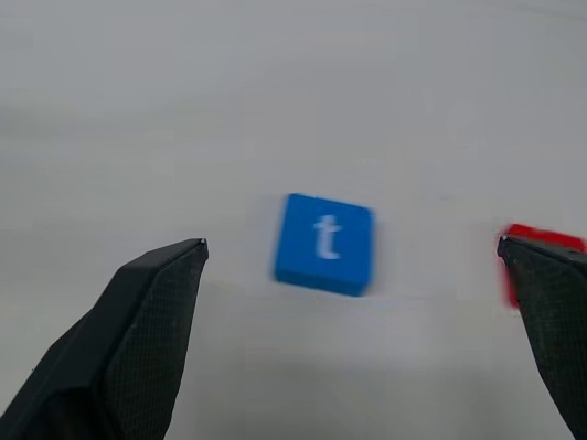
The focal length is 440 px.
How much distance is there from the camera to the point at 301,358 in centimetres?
11.8

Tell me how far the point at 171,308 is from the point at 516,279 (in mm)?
73

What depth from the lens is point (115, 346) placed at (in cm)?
6.2

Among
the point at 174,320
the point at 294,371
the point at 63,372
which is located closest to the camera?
the point at 63,372

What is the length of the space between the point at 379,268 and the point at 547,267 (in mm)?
69

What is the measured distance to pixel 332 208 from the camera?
0.486ft

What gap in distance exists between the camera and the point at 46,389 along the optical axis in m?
0.058

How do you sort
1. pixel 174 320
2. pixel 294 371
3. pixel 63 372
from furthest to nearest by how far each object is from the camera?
pixel 294 371, pixel 174 320, pixel 63 372

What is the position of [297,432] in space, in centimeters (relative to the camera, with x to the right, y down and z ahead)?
(0.1, 4.6, 9.5)

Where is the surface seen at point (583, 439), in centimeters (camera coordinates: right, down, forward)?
(4.8, 3.7, 7.1)

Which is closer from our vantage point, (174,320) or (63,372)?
(63,372)

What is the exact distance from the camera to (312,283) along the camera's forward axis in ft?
0.448

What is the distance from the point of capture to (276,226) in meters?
0.152

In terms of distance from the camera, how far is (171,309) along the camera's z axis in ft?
0.264

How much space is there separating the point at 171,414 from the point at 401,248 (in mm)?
97

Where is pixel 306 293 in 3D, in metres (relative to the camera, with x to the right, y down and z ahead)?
(0.004, 0.023, 0.138)

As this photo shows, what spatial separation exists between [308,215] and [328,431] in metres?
0.069

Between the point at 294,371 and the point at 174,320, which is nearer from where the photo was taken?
the point at 174,320

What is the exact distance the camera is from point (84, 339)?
0.064 meters

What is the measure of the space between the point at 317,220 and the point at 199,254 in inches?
2.22

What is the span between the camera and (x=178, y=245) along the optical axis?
0.098 meters
